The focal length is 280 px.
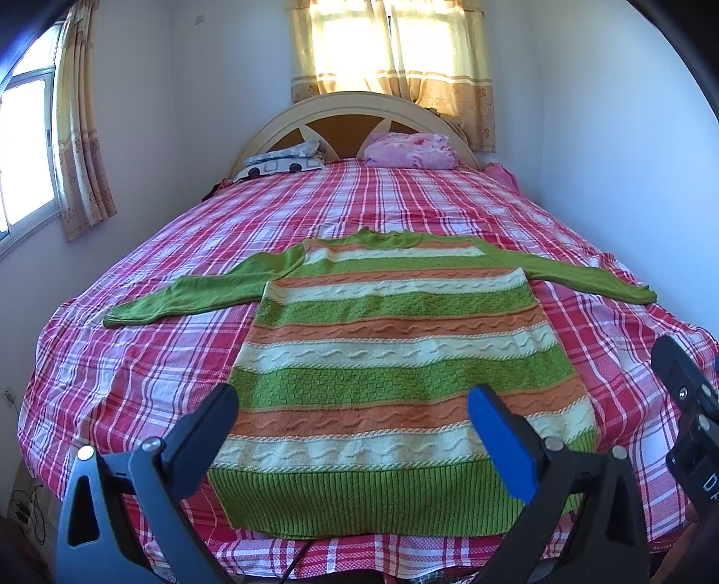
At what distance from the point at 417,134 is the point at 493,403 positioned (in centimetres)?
180.3

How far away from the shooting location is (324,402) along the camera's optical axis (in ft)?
0.853

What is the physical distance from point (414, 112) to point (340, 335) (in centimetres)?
187.3

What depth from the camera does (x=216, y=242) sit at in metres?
0.653

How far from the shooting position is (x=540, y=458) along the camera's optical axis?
5.7cm

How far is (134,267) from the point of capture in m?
0.611

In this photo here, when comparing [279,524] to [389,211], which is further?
[389,211]

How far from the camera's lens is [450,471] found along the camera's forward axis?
0.189 m

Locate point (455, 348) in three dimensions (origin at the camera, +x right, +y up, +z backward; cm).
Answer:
(11.7, -4.7, -28.8)

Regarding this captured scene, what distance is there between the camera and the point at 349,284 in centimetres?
41.2

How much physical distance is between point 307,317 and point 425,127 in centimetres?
183.4

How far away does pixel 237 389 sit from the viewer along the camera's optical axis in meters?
0.277

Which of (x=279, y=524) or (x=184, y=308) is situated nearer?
(x=279, y=524)

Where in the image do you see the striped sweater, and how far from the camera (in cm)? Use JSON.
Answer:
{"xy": [396, 359], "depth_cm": 29.2}

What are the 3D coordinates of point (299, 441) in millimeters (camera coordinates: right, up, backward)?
(-48, -126, -231)

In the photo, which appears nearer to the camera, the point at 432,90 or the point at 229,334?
the point at 229,334

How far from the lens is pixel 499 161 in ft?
5.490

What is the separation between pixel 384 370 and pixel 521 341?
0.575 feet
